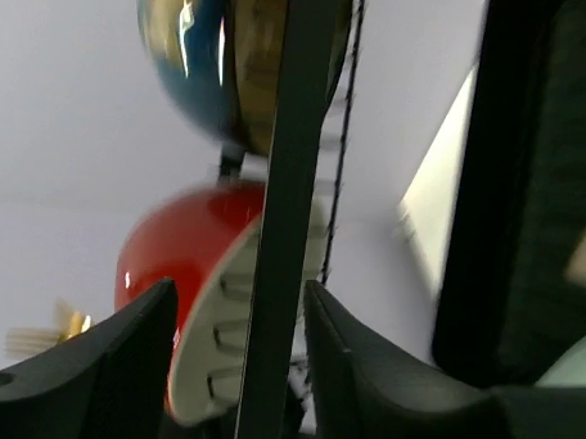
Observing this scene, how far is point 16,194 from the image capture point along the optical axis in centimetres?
59.7

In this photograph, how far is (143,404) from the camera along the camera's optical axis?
103 millimetres

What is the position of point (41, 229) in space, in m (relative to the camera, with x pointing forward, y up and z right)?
(0.575, -0.011, -0.298)

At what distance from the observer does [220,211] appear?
20.1 cm

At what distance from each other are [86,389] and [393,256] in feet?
2.045

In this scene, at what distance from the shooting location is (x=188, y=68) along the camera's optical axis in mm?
184

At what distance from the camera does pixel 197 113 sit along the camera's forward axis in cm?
19.8

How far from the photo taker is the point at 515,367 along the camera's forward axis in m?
0.383

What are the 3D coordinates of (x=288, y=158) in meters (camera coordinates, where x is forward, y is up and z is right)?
(0.182, 0.022, -0.002)

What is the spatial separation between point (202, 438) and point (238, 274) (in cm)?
8.5

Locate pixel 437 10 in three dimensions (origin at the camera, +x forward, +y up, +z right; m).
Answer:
(0.496, 0.201, 0.138)

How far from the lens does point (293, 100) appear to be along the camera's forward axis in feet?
0.588

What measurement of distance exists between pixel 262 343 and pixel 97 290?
40.1 cm

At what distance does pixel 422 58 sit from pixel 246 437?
1.458 ft

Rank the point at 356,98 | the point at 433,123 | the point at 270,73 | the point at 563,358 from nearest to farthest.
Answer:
the point at 270,73 → the point at 563,358 → the point at 356,98 → the point at 433,123

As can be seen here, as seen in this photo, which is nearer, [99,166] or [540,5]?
[540,5]

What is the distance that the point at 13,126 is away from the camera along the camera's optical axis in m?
0.531

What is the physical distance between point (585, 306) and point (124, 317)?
339 millimetres

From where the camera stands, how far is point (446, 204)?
57.8 centimetres

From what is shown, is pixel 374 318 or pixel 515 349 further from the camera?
pixel 374 318

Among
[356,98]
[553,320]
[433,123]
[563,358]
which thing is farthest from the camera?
[433,123]

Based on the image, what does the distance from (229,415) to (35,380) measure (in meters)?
0.166

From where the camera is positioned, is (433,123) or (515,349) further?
(433,123)
